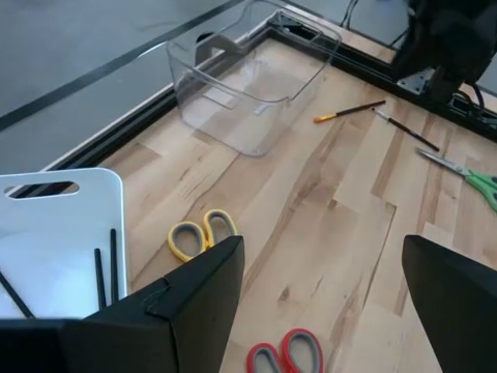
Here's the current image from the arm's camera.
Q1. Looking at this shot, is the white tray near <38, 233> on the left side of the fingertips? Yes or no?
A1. Yes.

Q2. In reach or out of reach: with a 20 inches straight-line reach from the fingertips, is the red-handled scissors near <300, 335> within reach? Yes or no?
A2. Yes.

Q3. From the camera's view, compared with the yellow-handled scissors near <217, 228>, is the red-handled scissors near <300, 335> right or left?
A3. right

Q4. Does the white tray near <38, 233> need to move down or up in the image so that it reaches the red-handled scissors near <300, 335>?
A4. down

